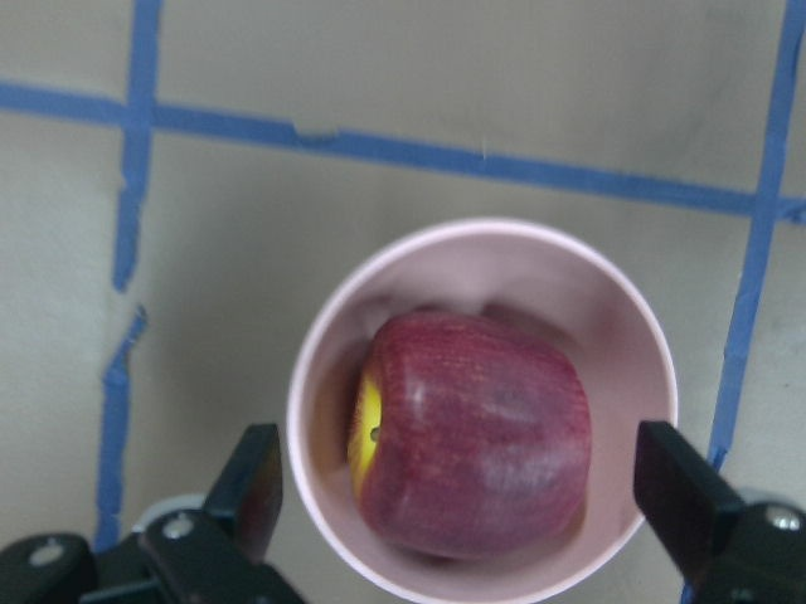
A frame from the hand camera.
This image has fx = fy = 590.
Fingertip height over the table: 0.07 m
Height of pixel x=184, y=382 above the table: 0.00 m
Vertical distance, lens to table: 0.22 m
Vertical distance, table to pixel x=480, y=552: 0.06 m
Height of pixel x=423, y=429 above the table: 0.07 m
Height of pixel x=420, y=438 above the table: 0.07 m
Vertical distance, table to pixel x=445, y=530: 0.06 m
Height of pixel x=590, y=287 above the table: 0.02 m
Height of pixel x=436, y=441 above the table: 0.07 m
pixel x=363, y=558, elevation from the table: 0.05 m
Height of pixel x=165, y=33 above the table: 0.00 m
